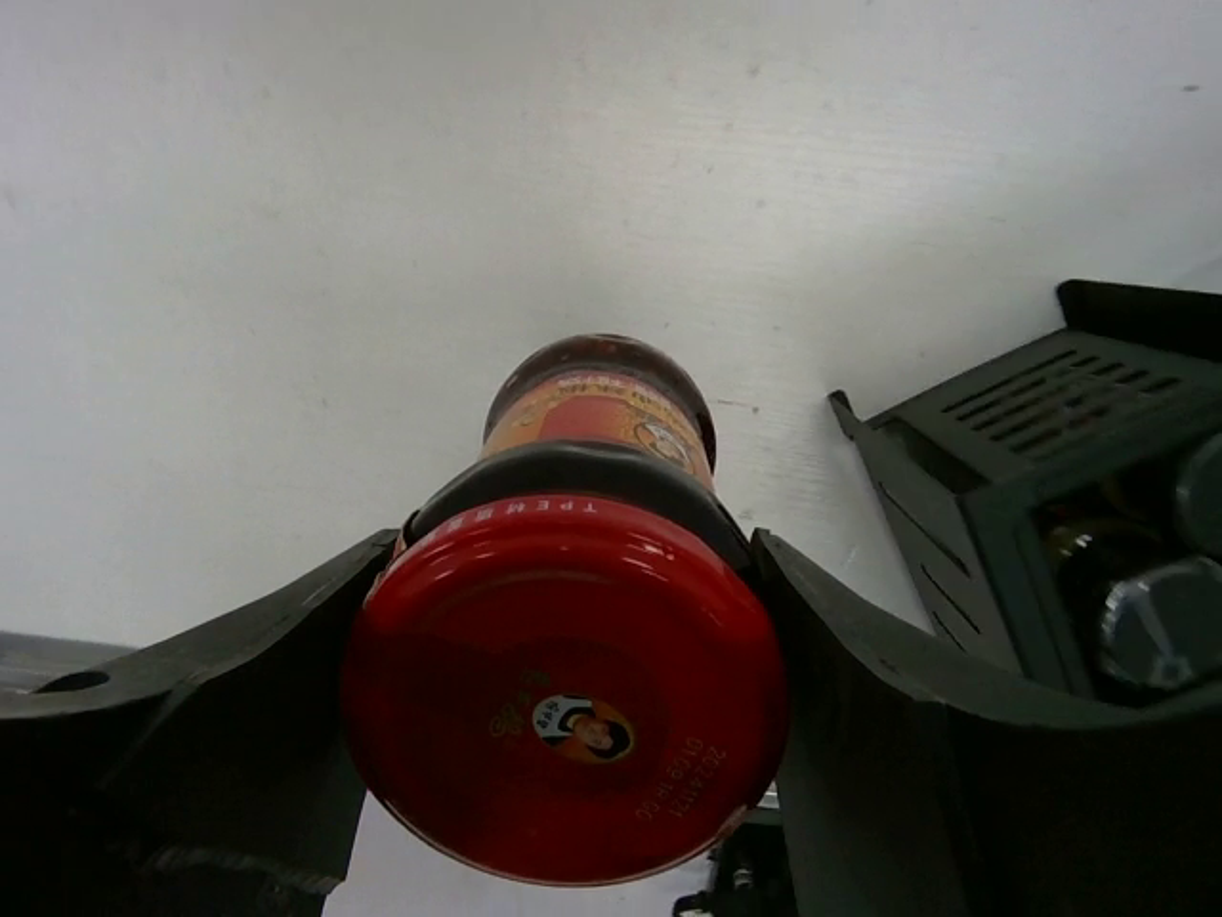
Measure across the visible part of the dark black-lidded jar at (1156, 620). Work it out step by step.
True size ≈ 4.9 cm
Endpoints: (1116, 519), (1183, 686)
Size in pixels = √((1183 − 1116)² + (686 − 519)²) = 180 px
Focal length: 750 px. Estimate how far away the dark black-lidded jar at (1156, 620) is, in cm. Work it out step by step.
Depth = focal length × true size / size in pixels = 750 × 4.9 / 180 = 20.4 cm
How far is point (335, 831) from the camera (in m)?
0.112
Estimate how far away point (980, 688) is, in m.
0.076
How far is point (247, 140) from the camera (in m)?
0.293
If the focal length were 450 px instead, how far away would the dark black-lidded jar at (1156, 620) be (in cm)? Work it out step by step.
Depth = focal length × true size / size in pixels = 450 × 4.9 / 180 = 12.2 cm
